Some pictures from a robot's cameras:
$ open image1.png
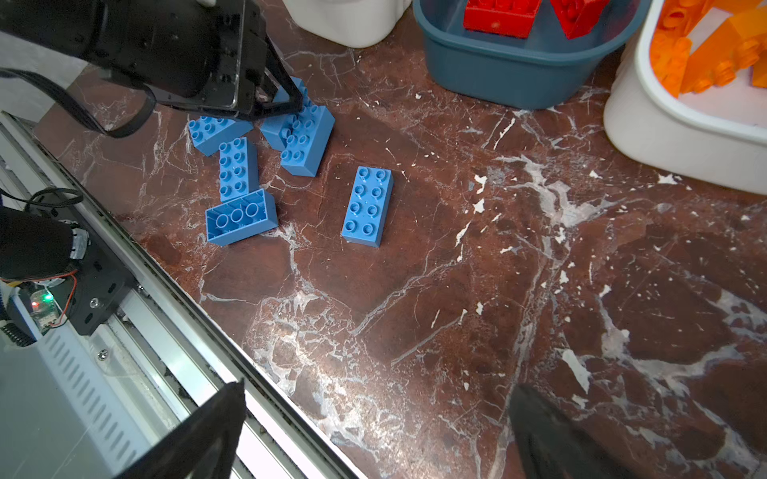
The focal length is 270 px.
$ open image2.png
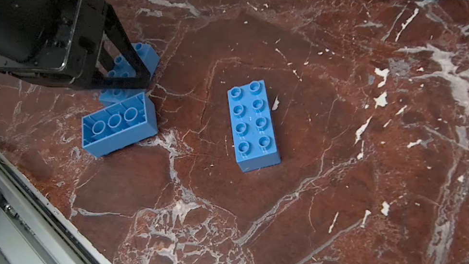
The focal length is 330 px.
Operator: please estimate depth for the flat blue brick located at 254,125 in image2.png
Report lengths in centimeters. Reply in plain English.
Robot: The distance from the camera to the flat blue brick located at 254,125 in image2.png is 25.3 centimeters.
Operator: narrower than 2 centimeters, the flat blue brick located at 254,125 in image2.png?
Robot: no
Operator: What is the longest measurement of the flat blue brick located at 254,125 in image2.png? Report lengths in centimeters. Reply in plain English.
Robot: The length of the flat blue brick located at 254,125 in image2.png is about 6.7 centimeters.
